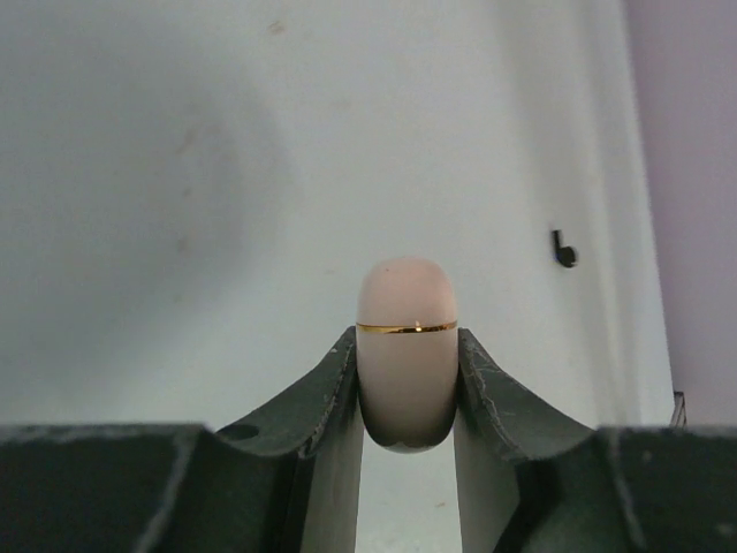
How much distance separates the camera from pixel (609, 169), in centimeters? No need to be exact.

49 cm

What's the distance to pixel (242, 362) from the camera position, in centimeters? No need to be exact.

16 cm

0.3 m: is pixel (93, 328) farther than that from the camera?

nope

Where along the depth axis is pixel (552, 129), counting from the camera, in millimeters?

375 mm

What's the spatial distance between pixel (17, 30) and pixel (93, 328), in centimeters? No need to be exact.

7 cm

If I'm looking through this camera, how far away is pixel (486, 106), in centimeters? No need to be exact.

29 cm

